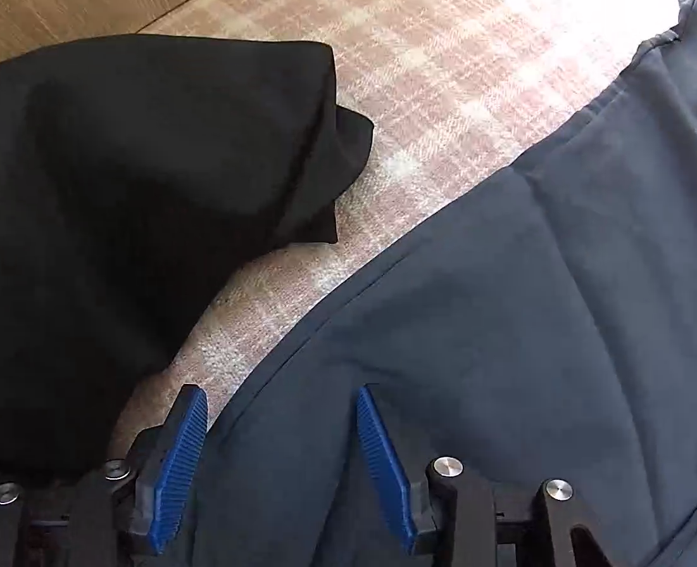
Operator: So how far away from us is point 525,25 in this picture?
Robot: Depth: 15.5 centimeters.
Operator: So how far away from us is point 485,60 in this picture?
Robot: Depth: 15.0 centimeters.
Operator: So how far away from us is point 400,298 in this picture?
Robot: Depth: 12.8 centimeters.
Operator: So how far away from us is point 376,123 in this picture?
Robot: Depth: 14.5 centimeters.
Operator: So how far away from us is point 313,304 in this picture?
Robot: Depth: 13.3 centimeters.
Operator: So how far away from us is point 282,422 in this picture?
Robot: Depth: 12.1 centimeters.
